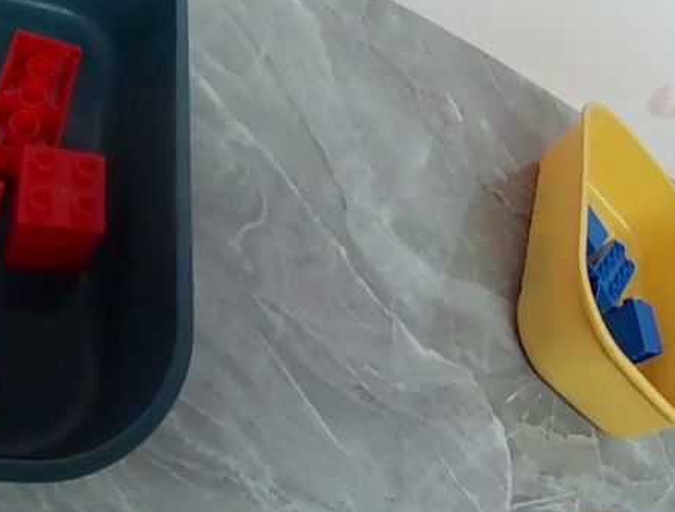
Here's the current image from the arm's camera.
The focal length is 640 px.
what depth is the teal tray @ 180,91 at
Use mm. Number only.
222
The teal tray @ 180,91 to the spot at pixel 373,331, how far? Use mm. Number only.
153
Tell me which of the spot at pixel 25,406 and the spot at pixel 373,331 is more distant from the lens.
spot at pixel 373,331
The spot at pixel 105,435 is how far from the camera? Use mm. Number only.
175
